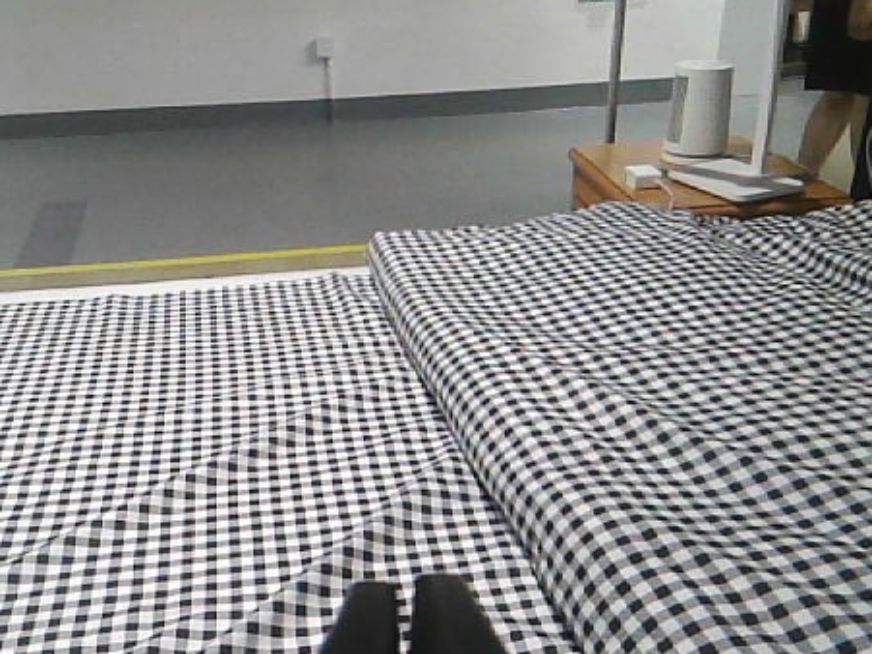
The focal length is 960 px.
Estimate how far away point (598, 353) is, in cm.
104.0
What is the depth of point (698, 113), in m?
1.947
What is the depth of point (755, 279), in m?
1.166
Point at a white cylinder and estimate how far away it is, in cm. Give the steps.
Position in the image: (700, 115)
Endpoints: (694, 156), (707, 61)
Span in the image = √((707 − 694)² + (156 − 61)²) = 96 px
True span ≈ 18.4 cm
Depth = focal length × true span / span in the image = 960 × 18.4 / 96 = 184.0 cm
